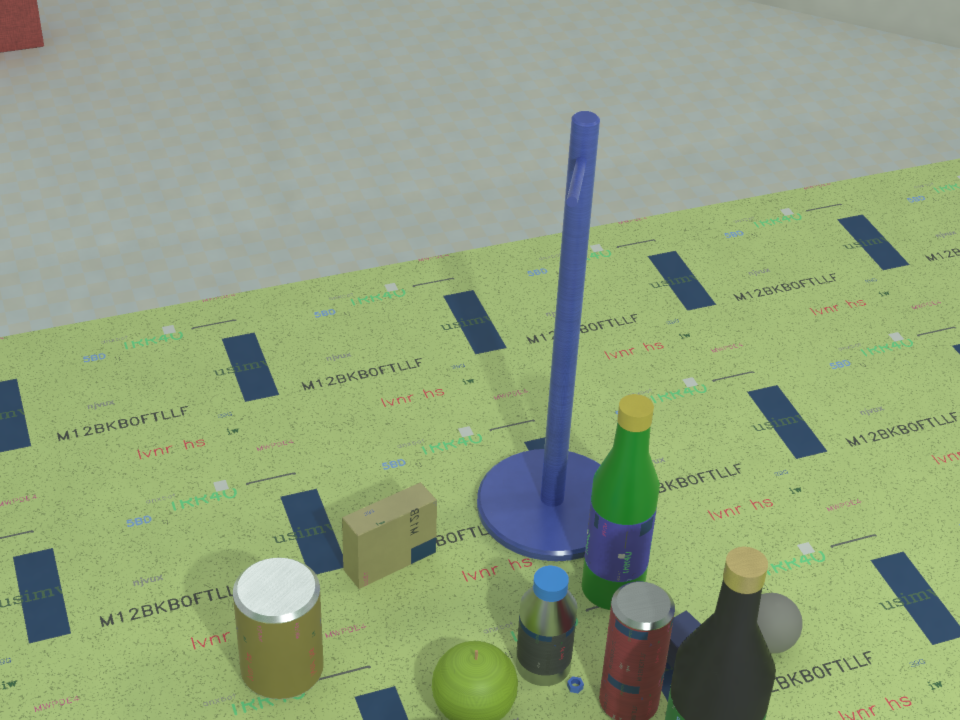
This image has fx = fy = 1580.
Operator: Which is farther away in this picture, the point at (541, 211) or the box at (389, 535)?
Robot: the point at (541, 211)
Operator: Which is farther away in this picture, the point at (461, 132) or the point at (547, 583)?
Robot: the point at (461, 132)
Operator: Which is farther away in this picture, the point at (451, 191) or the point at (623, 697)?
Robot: the point at (451, 191)
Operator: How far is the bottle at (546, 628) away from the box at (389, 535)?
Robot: ~0.6 ft
